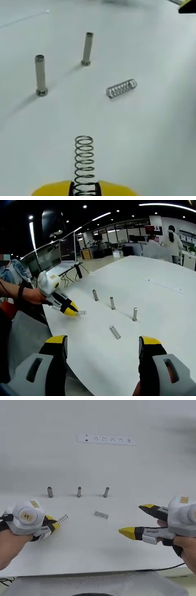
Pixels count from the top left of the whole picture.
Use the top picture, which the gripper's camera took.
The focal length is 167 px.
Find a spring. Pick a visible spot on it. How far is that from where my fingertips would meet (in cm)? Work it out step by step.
Where the fingertips would meet: at (92, 184), depth ≈ 11.6 cm
Spring: at (85, 163), depth ≈ 16.5 cm
Forward = object depth − fingertip depth = 16.5 − 11.6 = 4.9 cm
Right of the fingertips ≈ -0.6 cm
Down from the fingertips ≈ 0.1 cm
Total distance = √(forward² + right² + down²) = √(4.9² + (-0.6)² + 0.1²) = 4.9 cm
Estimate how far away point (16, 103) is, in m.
0.208
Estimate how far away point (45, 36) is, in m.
0.354
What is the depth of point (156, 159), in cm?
17.5
